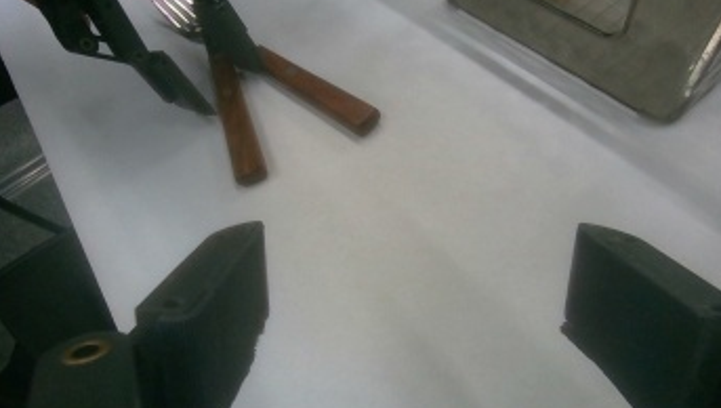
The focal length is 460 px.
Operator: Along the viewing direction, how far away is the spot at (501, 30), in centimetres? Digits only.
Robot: 25.3
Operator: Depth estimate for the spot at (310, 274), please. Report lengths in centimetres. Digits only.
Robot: 19.9
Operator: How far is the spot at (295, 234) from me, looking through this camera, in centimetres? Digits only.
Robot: 21.1
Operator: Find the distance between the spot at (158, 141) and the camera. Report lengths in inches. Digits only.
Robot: 10.3
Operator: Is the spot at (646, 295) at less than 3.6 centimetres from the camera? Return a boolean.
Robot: False
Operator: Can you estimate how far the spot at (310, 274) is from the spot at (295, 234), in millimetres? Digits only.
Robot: 22
